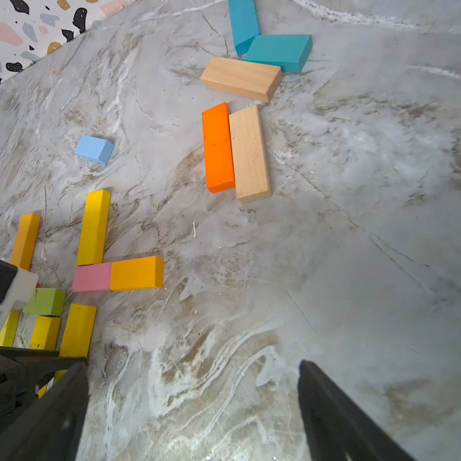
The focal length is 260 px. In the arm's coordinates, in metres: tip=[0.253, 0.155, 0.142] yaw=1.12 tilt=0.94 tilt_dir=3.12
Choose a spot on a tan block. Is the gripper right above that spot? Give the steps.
Tan block: at (250, 153)
Going straight down, the gripper lands at: (276, 355)
Offset right in the picture ≈ -0.004 m
Offset up in the picture ≈ 0.162 m
Picture right, in the arm's axes = (cos(yaw), sin(yaw)) = (cos(1.12), sin(1.12)) = (0.436, 0.900)
Picture up, in the arm's axes = (-sin(yaw), cos(yaw)) = (-0.900, 0.436)
Move = offset right × picture right + offset up × picture up = -0.004 × (0.436, 0.900) + 0.162 × (-0.900, 0.436) = (-0.148, 0.067) m
Goal = tip + move = (0.253, 0.155) + (-0.148, 0.067) = (0.105, 0.222) m
Length of the move = √((-0.148)² + 0.067²) = 0.162 m
Lined up (within 0.02 m)? 0.162 ≥ 0.02, so no
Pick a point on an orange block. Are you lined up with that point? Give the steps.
Orange block: at (217, 148)
Going straight down, the gripper lands at: (276, 355)
Offset right in the picture ≈ -0.036 m
Offset up in the picture ≈ 0.178 m
Picture right, in the arm's axes = (cos(yaw), sin(yaw)) = (cos(1.12), sin(1.12)) = (0.436, 0.900)
Picture up, in the arm's axes = (-sin(yaw), cos(yaw)) = (-0.900, 0.436)
Move = offset right × picture right + offset up × picture up = -0.036 × (0.436, 0.900) + 0.178 × (-0.900, 0.436) = (-0.176, 0.045) m
Goal = tip + move = (0.253, 0.155) + (-0.176, 0.045) = (0.077, 0.200) m
Length of the move = √((-0.176)² + 0.045²) = 0.182 m
Lined up (within 0.02 m)? 0.182 ≥ 0.02, so no
